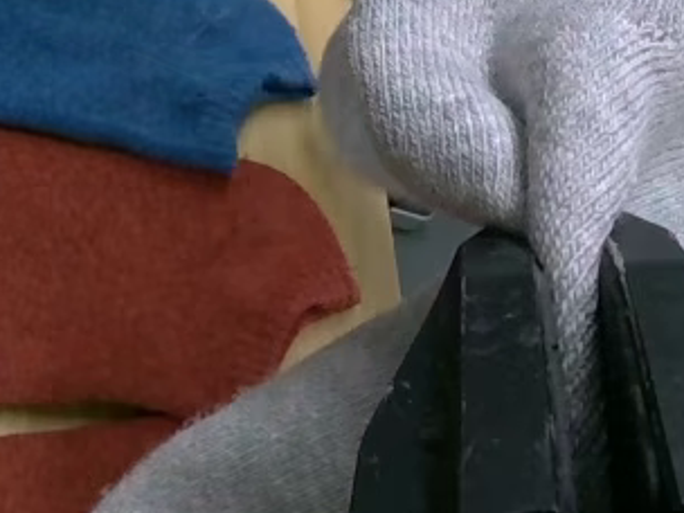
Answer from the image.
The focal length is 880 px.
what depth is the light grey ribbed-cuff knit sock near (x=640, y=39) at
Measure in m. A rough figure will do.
Maybe 0.09 m.
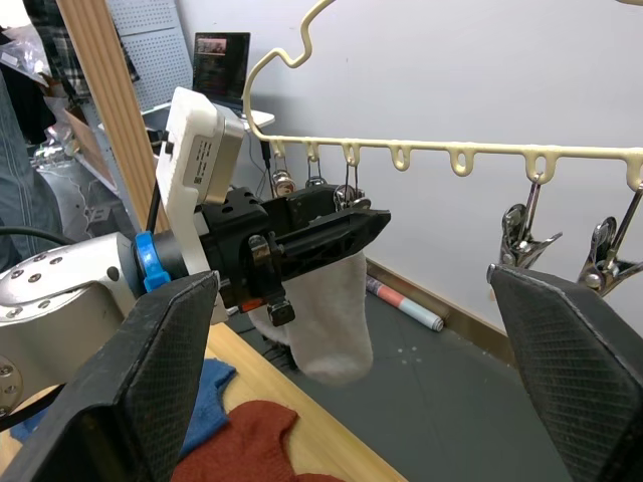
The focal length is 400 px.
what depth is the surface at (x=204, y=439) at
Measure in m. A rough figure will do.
Maybe 0.34 m.
